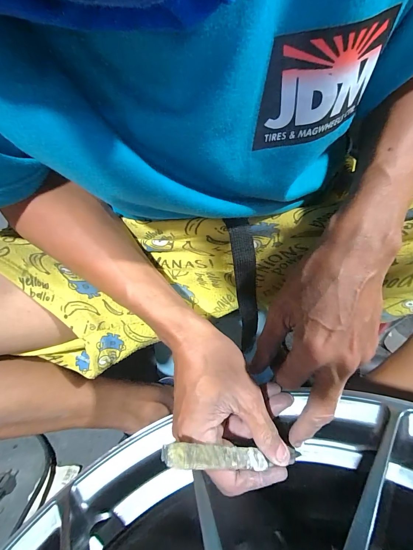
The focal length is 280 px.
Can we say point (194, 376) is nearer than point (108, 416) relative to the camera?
Yes

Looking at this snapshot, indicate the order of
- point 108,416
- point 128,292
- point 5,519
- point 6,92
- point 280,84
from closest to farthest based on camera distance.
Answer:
1. point 6,92
2. point 280,84
3. point 128,292
4. point 108,416
5. point 5,519

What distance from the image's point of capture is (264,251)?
279 millimetres

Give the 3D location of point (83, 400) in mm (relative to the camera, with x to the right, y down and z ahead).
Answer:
(-146, 149, 335)

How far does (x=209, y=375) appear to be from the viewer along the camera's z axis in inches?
8.95

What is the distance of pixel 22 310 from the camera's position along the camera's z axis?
270mm

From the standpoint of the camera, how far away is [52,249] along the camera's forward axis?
27.5 cm

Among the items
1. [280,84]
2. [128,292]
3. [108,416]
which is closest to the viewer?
[280,84]

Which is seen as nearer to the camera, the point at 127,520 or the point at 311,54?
the point at 311,54

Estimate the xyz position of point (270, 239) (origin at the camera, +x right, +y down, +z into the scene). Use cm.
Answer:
(6.3, -3.5, 27.6)

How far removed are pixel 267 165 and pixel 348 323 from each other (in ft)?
0.425

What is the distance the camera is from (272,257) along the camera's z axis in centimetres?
27.9

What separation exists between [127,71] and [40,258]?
0.209 m

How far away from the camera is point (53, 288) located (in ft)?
0.930

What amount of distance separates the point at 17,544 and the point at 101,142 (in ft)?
1.076

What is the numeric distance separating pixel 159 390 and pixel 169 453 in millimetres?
236

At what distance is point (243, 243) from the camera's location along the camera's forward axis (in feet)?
0.867

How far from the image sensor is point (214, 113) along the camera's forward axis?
16.5cm

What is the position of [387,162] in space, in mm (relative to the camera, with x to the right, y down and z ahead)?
(141, -89, 220)

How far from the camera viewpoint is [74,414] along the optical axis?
1.082ft

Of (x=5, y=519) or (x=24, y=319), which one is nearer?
(x=24, y=319)

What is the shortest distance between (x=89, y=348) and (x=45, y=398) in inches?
3.09

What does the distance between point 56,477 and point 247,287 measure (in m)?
0.440
